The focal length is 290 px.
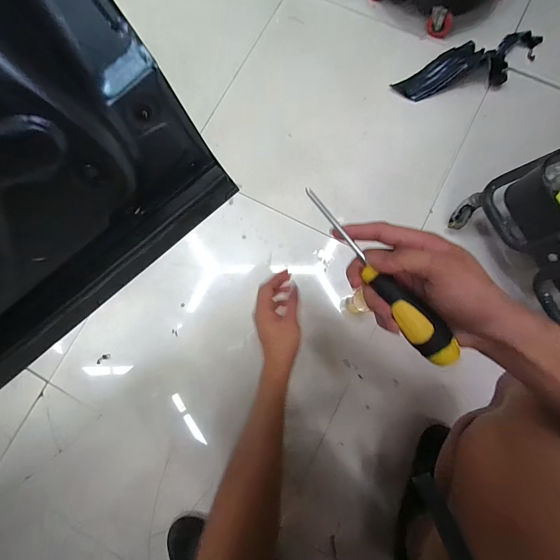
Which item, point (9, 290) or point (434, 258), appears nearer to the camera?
point (434, 258)

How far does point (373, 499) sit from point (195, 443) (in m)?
0.390

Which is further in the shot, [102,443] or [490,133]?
[490,133]

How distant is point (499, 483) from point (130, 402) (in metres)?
0.668

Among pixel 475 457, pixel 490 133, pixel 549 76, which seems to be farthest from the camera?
pixel 549 76

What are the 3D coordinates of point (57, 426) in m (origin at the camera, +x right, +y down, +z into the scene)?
(-0.504, 0.333, 0.648)

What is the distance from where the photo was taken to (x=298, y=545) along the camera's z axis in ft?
1.931

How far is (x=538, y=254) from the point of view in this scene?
51.1 cm

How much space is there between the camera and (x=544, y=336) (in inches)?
8.69

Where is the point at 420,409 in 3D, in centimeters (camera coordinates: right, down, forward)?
(29.8, 27.6, 60.9)

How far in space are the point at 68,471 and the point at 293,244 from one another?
0.709m

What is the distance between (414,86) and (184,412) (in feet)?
3.188

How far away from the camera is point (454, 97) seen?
2.389 ft

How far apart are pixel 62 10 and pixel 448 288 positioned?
0.328m

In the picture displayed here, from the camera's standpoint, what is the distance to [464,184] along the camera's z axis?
67.4 centimetres

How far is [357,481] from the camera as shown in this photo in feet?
1.963

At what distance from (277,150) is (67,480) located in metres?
0.900

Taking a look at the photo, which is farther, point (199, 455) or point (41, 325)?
point (199, 455)

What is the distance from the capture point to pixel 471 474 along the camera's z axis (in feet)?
1.053

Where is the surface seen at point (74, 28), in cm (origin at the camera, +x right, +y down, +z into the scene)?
(-13.9, -17.0, 19.4)

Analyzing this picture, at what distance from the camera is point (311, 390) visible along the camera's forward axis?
636 mm

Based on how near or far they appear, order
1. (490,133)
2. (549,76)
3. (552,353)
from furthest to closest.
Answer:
(549,76)
(490,133)
(552,353)

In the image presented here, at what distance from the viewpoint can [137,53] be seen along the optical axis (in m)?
0.221
